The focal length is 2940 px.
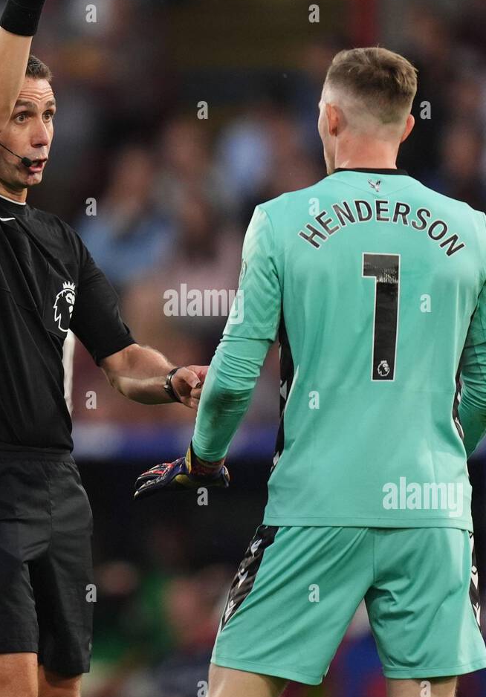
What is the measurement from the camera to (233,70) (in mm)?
19151

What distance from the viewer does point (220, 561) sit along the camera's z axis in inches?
562

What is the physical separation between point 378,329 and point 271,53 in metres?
12.6

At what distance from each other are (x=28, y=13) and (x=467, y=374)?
1440 millimetres

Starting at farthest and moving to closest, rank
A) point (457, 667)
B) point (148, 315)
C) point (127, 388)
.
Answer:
point (148, 315) → point (127, 388) → point (457, 667)

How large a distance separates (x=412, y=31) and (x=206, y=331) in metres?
3.04

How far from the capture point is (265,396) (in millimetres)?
14722

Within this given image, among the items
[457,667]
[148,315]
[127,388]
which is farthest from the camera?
[148,315]

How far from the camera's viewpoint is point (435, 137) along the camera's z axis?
16262 mm

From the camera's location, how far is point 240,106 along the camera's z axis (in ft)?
61.0

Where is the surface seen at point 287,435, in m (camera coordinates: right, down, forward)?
(0.10, 0.20, 6.91)

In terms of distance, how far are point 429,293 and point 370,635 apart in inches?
277

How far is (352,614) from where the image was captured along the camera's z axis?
6.71 metres

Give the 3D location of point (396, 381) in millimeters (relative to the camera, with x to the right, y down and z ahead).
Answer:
(352, 76, 6763)

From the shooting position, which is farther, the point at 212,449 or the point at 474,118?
the point at 474,118

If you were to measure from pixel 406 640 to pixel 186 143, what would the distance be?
35.0 feet

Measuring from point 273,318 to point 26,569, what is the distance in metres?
0.98

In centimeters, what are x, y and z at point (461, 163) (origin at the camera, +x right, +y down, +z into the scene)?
(120, -102, 1615)

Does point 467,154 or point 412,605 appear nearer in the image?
point 412,605

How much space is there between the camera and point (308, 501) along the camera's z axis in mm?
6754

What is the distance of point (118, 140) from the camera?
58.1 feet

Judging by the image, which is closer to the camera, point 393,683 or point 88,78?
point 393,683

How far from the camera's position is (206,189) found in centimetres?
1673
